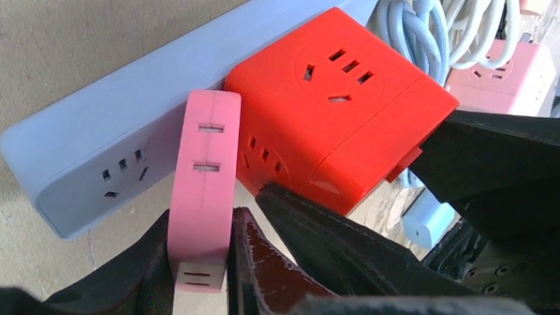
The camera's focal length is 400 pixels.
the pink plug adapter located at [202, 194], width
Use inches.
0.6 in
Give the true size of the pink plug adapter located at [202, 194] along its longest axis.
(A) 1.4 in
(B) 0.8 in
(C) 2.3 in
(C)
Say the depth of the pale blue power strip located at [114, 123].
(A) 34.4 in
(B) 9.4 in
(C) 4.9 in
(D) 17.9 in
(C)
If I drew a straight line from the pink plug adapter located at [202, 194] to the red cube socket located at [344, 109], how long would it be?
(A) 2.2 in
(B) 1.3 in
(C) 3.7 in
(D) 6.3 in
(A)
